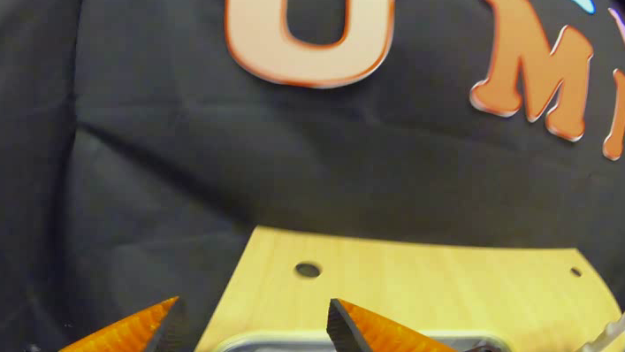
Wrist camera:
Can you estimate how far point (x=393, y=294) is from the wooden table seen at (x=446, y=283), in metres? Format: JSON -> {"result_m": 0.146}
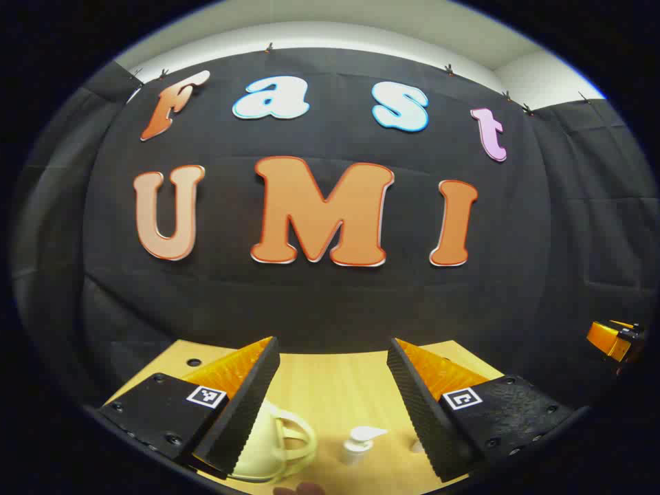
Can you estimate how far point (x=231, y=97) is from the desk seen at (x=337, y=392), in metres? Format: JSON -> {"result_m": 1.016}
